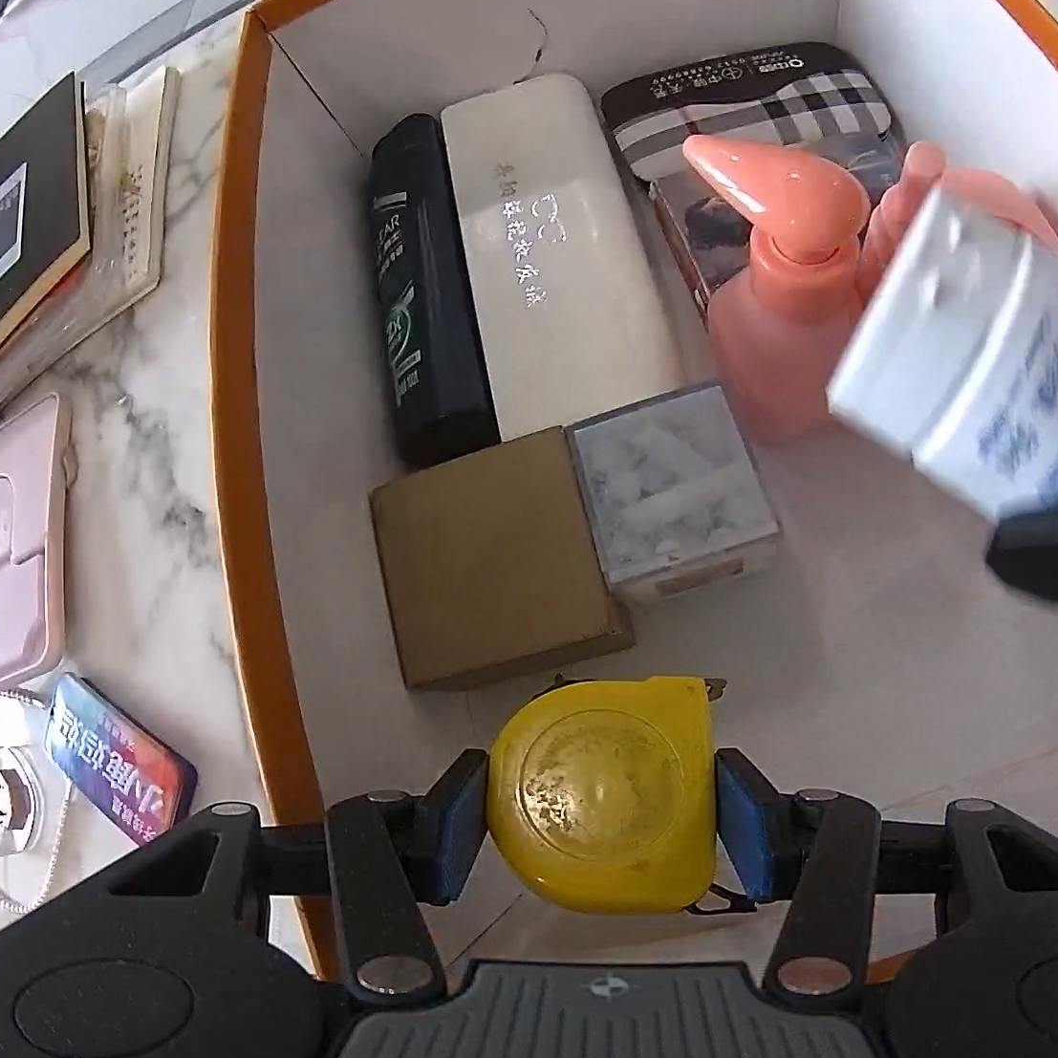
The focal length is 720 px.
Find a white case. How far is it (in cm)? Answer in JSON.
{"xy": [557, 256], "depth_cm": 21.2}
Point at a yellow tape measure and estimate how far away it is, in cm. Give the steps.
Location: (602, 801)
Opposite edges: (598, 682), (603, 913)
Size in pixels = √((603 − 598)² + (913 − 682)²) = 231 px
Real size ≈ 4.3 cm
Depth = focal length × real size ÷ size in pixels = 720 × 4.3 ÷ 231 = 13.4 cm
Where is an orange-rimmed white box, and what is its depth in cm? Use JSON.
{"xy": [242, 361], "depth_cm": 14.1}
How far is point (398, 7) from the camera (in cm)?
17.7
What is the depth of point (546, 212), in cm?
21.5
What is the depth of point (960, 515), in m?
0.211
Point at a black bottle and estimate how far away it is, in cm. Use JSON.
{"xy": [414, 304], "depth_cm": 21.3}
